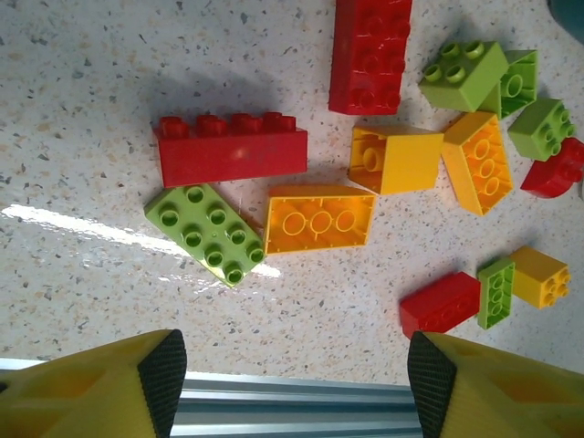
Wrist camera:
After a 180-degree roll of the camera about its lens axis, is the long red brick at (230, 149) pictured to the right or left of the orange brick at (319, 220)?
right

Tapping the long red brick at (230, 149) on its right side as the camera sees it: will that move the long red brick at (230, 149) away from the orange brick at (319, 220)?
yes

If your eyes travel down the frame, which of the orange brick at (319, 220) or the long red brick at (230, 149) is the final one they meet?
the orange brick

